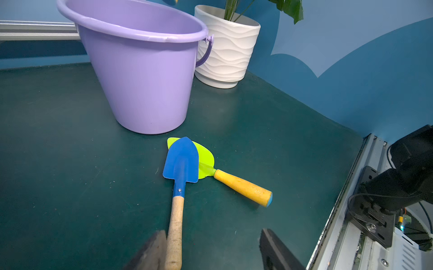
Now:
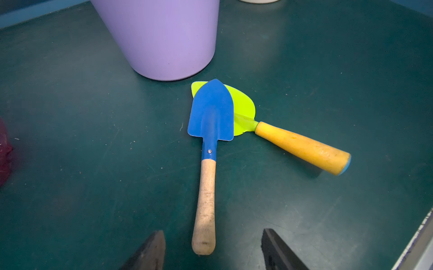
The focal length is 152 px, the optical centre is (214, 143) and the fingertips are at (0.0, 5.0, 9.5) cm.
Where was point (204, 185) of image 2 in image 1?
[174, 216]
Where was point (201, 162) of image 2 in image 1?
[173, 198]
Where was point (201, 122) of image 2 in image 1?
[174, 168]
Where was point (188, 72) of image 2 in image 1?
[165, 129]
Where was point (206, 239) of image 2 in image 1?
[174, 259]
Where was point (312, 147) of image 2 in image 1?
[250, 187]
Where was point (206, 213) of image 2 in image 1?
[175, 238]
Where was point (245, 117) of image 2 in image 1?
[207, 165]
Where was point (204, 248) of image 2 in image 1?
[173, 266]
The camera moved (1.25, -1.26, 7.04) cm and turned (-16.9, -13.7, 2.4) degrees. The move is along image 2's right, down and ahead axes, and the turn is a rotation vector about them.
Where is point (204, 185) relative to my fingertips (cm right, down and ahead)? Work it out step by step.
Same point in image 1: (174, 216)
Lens distortion: small, but non-square pixels can throw off triangulation
Depth ≈ 15.8 cm
Right of the camera ≈ -1.0 cm
Down from the camera ≈ 4.1 cm
From the fingertips = (right, down, depth) − fingertips = (-1.0, 4.1, 15.8) − (0.0, 5.0, 9.5) = (-1.0, -0.9, 6.3) cm
Would closing now pinch that exact spot? no
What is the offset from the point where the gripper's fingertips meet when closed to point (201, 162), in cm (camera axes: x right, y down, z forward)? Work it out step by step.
Same point in image 1: (173, 198)
Lens distortion: small
Without the rotation = (173, 198) rotated by (16.9, 13.7, -2.4) degrees = (213, 151)
Disparity in x = 213 − 201 = 12 px
Pixels from centre = 213 − 214 = -1 px
Depth = (focal length × move right − pixels from centre × move ahead) / disparity = (152 × 1.25 − (-1) × 7.04) / 12 = (190 − (-7.04)) / 12 = 197.04 / 12 = 16.4 cm
Right of the camera ≈ -1.3 cm
Down from the camera ≈ 1.9 cm
From the fingertips = (right, down, depth) − fingertips = (-1.3, 1.9, 16.4) − (0.0, 5.0, 9.5) = (-1.3, -3.1, 6.9) cm
Would closing now pinch that exact spot? no
